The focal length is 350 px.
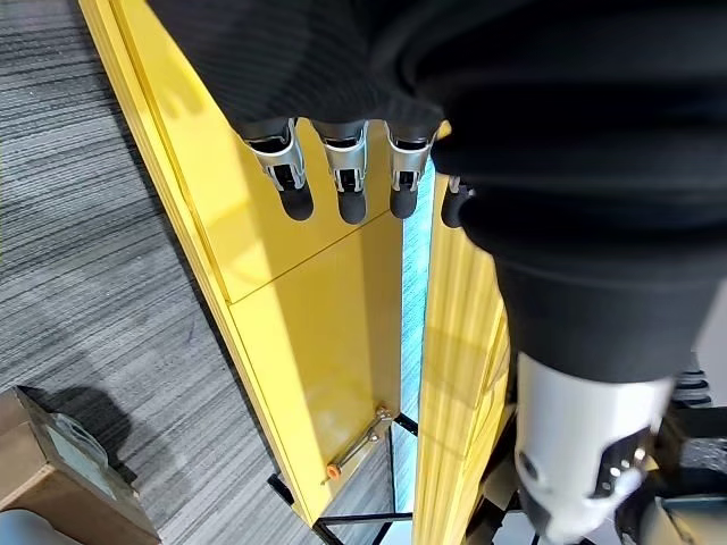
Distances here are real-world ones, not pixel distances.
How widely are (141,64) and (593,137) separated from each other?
435mm

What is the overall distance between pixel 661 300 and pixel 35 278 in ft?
2.286

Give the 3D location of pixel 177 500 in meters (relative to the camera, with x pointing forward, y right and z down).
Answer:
(0.877, -0.478, 0.511)

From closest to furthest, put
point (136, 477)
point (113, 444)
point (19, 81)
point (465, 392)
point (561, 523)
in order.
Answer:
point (561, 523)
point (465, 392)
point (19, 81)
point (113, 444)
point (136, 477)

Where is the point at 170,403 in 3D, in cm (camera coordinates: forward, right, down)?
(76.4, -43.1, 23.8)

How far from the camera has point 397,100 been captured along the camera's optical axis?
76mm

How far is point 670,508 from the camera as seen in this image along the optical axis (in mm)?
258

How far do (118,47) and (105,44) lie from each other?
0.020 m

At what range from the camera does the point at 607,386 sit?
0.067m

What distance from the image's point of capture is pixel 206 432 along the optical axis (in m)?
0.872

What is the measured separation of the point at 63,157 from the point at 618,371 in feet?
2.168

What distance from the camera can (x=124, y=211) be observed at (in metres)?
0.568

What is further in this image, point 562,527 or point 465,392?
point 465,392

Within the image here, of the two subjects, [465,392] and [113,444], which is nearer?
[465,392]

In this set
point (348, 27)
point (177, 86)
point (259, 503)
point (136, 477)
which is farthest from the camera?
point (259, 503)

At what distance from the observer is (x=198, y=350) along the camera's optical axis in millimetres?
770

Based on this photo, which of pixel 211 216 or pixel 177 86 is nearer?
pixel 177 86

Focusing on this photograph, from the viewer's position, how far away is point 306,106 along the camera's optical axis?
0.083 meters

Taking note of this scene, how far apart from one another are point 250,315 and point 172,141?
27.1 cm

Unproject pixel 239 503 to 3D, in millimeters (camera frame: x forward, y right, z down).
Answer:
(1081, -403, 639)

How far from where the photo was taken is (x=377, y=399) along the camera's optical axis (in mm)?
1102

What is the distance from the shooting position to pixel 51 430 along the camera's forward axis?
529 mm

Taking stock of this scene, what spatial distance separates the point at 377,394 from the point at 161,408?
0.576m
